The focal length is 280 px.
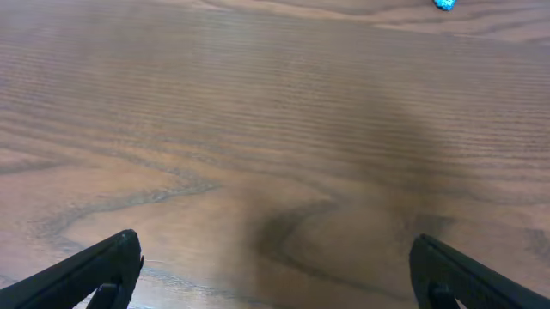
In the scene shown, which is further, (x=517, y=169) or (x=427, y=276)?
(x=517, y=169)

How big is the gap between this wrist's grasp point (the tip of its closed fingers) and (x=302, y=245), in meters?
0.08

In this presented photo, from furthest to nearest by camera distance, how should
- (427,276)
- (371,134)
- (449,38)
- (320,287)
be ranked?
(449,38)
(371,134)
(320,287)
(427,276)

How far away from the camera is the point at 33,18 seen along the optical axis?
26.1 centimetres

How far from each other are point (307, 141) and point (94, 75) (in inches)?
7.29

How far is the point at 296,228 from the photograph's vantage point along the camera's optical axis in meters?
0.18

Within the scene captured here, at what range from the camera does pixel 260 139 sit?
0.677ft

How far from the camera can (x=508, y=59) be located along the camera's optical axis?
0.811 ft

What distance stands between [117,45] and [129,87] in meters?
0.05

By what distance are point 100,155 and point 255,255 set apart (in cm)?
13.2

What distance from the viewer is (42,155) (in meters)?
0.20

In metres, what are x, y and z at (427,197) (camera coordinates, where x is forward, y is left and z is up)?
(0.188, -0.105, -0.030)

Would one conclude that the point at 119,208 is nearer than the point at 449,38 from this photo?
Yes

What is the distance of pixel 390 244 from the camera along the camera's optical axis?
174mm

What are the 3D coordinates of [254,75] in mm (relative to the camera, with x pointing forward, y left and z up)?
(234, 15, 66)

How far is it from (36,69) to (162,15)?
11.7 centimetres

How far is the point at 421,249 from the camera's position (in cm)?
8.5

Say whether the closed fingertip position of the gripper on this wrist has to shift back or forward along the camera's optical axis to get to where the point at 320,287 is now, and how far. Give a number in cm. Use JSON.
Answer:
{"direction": "forward", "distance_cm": 6.8}

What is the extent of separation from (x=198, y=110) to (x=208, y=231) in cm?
9.4

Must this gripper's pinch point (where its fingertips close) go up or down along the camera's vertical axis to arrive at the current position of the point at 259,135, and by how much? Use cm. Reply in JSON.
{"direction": "up", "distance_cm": 4.8}

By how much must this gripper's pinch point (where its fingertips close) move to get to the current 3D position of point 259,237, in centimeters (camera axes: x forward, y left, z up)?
(8.0, 0.8, -1.8)

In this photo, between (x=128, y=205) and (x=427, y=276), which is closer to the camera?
(x=427, y=276)

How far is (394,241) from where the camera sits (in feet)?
0.57

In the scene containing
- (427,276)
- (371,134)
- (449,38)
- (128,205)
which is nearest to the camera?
(427,276)

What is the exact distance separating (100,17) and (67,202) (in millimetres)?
183

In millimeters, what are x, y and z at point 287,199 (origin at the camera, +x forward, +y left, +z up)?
(186, -10, -31)

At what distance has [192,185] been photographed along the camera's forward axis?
0.19m
